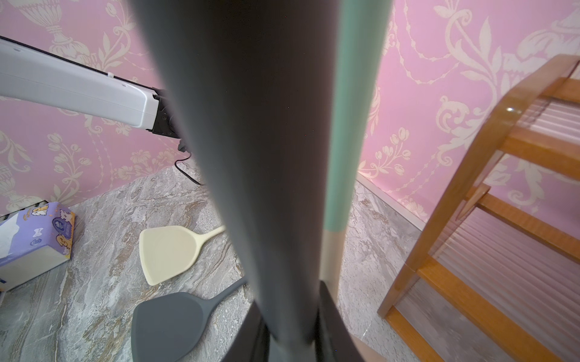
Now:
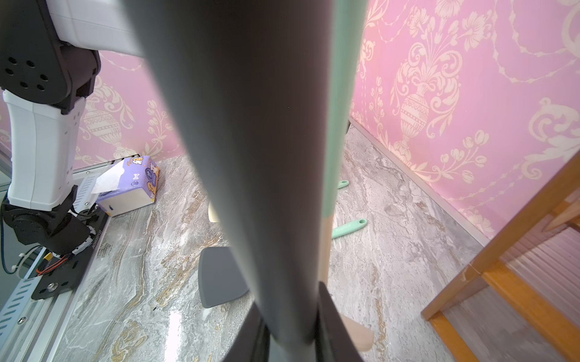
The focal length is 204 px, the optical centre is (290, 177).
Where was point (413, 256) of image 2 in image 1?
[364, 254]
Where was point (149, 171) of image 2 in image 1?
[60, 221]
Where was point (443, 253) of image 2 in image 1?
[390, 245]
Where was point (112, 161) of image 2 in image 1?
[6, 215]
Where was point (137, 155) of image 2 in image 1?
[43, 202]
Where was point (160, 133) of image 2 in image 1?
[74, 170]
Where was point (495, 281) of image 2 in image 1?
[428, 276]
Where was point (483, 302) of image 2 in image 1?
[427, 285]
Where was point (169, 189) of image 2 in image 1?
[91, 238]
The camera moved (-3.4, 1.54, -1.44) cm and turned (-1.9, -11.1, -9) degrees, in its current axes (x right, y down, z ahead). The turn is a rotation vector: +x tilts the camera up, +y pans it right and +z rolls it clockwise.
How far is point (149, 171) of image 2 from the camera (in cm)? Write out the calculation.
Same point in image 1: (60, 221)
Lens distortion: small
With the camera's turn undone = (60, 221) rotated by (1.9, 11.1, 9) degrees = (132, 180)
Shift in x = 132 − 149 = -17 px
Pixels from centre = 132 − 290 = -158 px
Depth = (focal length × move right − pixels from centre × move ahead) ÷ shift = (204 × (-3.4) − (-158) × (-1.44)) ÷ (-17) = (-693.6 − 227.52) ÷ (-17) = -921.12 ÷ (-17) = 54.2 cm
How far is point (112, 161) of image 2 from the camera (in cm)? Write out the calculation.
Same point in image 1: (6, 215)
Lens distortion: small
With the camera's turn undone = (6, 215) rotated by (1.9, 11.1, 9) degrees = (97, 168)
Shift in x = 97 − 112 = -15 px
Pixels from centre = 97 − 290 = -193 px
Depth = (focal length × move right − pixels from centre × move ahead) ÷ shift = (204 × (-3.4) − (-193) × (-1.44)) ÷ (-15) = (-693.6 − 277.92) ÷ (-15) = -971.52 ÷ (-15) = 64.8 cm
